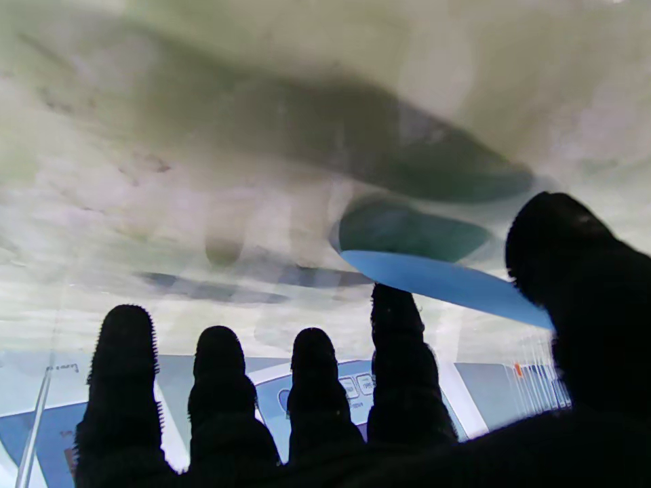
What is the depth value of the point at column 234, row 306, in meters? about 0.198 meters
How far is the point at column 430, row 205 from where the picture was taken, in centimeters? about 10.8 centimeters
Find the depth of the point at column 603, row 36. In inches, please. about 2.4 inches
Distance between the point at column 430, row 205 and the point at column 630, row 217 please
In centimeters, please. about 7.4 centimeters
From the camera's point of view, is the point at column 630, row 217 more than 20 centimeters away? nope
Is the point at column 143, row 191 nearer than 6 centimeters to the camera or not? nope
